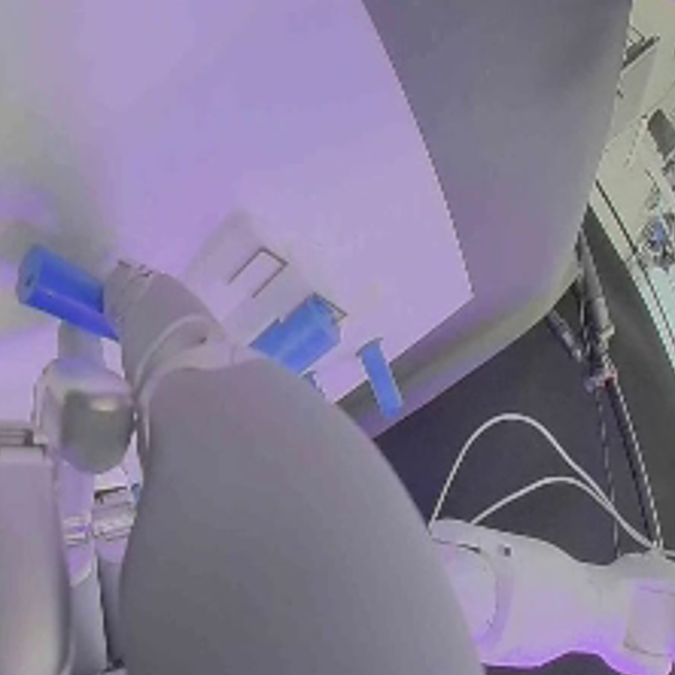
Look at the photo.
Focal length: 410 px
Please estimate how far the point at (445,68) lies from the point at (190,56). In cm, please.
9.9 cm
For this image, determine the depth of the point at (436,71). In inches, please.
5.8 in
